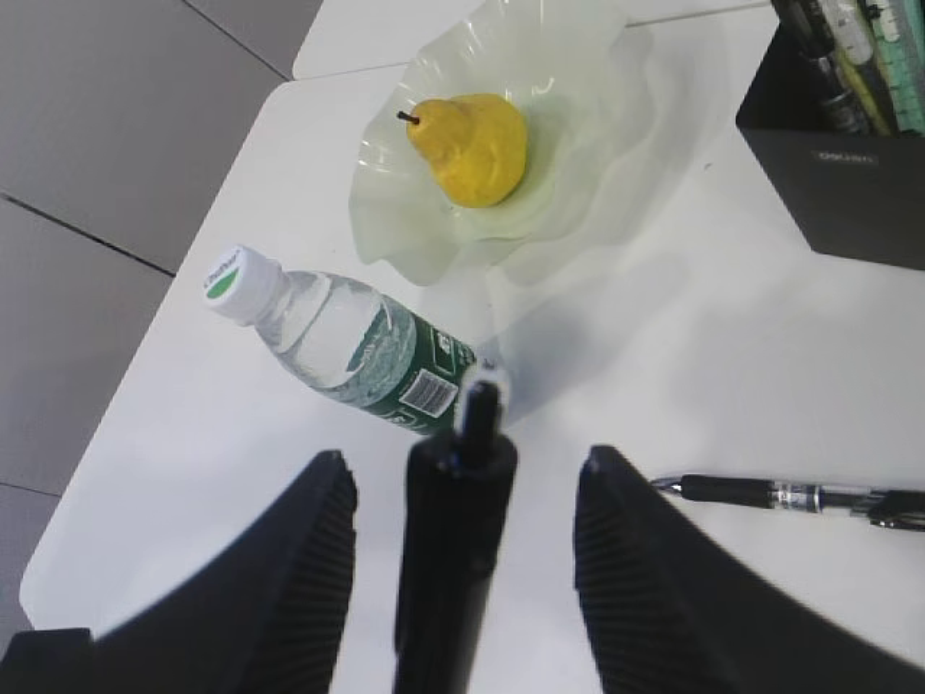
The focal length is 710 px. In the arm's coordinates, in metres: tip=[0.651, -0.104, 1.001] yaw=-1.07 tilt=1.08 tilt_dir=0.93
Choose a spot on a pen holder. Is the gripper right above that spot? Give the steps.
Pen holder: pixel (853, 191)
Spot straight below the gripper: (802, 601)
Gap right in the image ≈ 0.064 m
Gap up in the image ≈ 0.130 m
Image right, in the arm's axes = (cos(yaw), sin(yaw)) = (cos(-1.07), sin(-1.07)) = (0.480, -0.877)
Image up, in the arm's axes = (-sin(yaw), cos(yaw)) = (0.877, 0.480)
Move = gap right × image right + gap up × image up = 0.064 × (0.480, -0.877) + 0.130 × (0.877, 0.480) = (0.145, 0.006) m
Target = tip + move = (0.651, -0.104) + (0.145, 0.006) = (0.796, -0.098) m
Length of the move = √(0.145² + 0.006²) = 0.145 m
Lined up (within 0.02 m)? 0.145 ≥ 0.02, so no
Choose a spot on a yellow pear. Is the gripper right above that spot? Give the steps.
Yellow pear: pixel (470, 136)
Spot straight below the gripper: (802, 601)
Gap right in the image ≈ -0.121 m
Gap up in the image ≈ 0.277 m
Image right, in the arm's axes = (cos(yaw), sin(yaw)) = (cos(-1.07), sin(-1.07)) = (0.480, -0.877)
Image up, in the arm's axes = (-sin(yaw), cos(yaw)) = (0.877, 0.480)
Move = gap right × image right + gap up × image up = -0.121 × (0.480, -0.877) + 0.277 × (0.877, 0.480) = (0.185, 0.239) m
Target = tip + move = (0.651, -0.104) + (0.185, 0.239) = (0.836, 0.135) m
Length of the move = √(0.185² + 0.239²) = 0.302 m
Lined up (within 0.02 m)? 0.302 ≥ 0.02, so no
